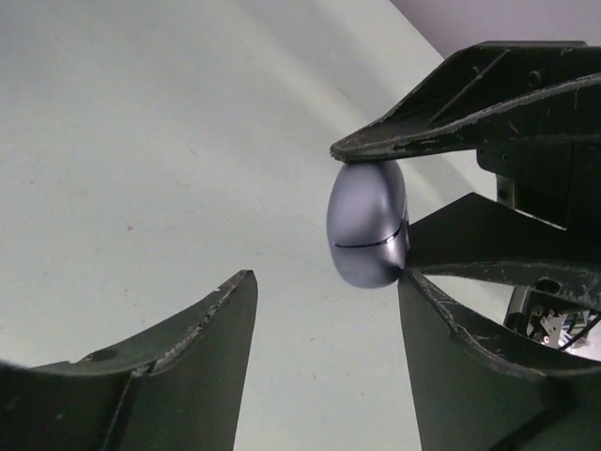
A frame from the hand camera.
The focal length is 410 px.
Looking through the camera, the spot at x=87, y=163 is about 39.3 centimeters away.
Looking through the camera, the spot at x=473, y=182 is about 63.3 centimeters away.
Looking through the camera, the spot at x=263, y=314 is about 41.9 centimeters away.
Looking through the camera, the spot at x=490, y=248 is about 16.3 centimeters away.
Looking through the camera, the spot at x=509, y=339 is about 8.0 centimeters away.
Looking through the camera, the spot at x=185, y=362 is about 8.0 centimeters away.
